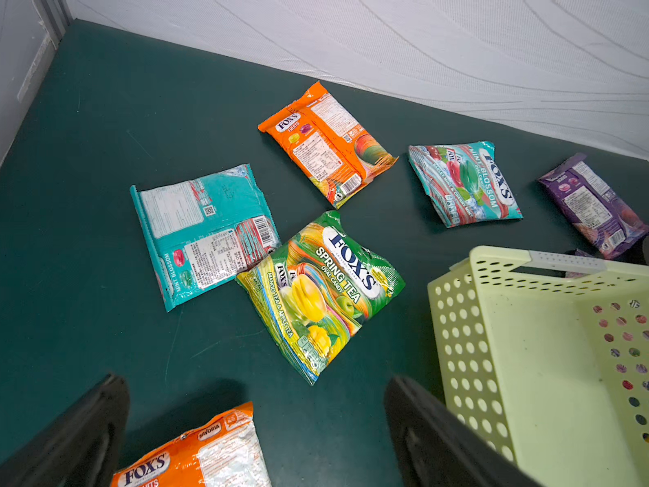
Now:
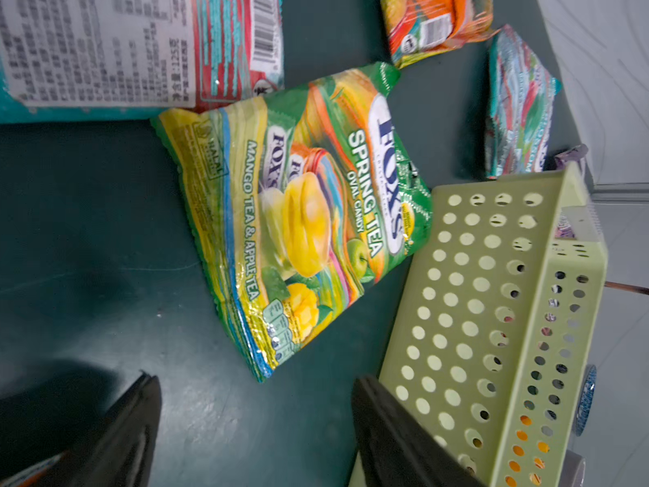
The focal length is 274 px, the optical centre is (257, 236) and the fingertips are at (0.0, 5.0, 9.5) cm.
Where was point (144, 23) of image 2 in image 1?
[226, 253]
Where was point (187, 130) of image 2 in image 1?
[245, 277]
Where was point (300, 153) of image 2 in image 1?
[292, 268]
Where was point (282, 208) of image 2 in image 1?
[292, 293]
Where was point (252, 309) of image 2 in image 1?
[292, 342]
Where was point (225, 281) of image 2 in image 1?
[276, 331]
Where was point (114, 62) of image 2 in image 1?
[220, 267]
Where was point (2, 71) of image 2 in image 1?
[196, 282]
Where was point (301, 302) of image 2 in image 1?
[317, 334]
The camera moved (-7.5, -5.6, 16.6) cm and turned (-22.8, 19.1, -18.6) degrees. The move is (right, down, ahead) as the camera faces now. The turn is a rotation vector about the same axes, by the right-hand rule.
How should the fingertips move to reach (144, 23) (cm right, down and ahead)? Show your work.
Match in image 1: (226, 253)
Lens distortion: small, but non-square pixels can throw off triangulation
Depth by eye: about 9.3 cm
Right of the camera: about -3.8 cm
Down from the camera: about -6.8 cm
From the fingertips = (right, down, depth) - fingertips = (-3.8, -6.8, 9.3) - (0.0, 5.0, 9.5) = (-3.8, -11.8, -0.2) cm
Would the fingertips close on that exact spot? no
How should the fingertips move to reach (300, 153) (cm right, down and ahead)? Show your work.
Match in image 1: (292, 268)
Lens distortion: small
Without the rotation = (292, 268) rotated by (22.8, -19.1, 18.6) degrees = (206, 152)
Disparity in x = 206 - 300 = -94 px
Pixels from centre = 206 - 257 = -51 px
Depth = (focal length * move right - pixels from centre * move ahead) / disparity = (274 * (-7.5) - (-51) * 16.6) / (-94) = (-2055 - (-846.6)) / (-94) = -1208.4 / (-94) = 12.9 cm
Right of the camera: about 2.0 cm
Down from the camera: about -3.7 cm
From the fingertips = (right, down, depth) - fingertips = (2.0, -3.7, 12.9) - (0.0, 5.0, 9.5) = (2.0, -8.7, 3.4) cm
Would the fingertips close on that exact spot? no
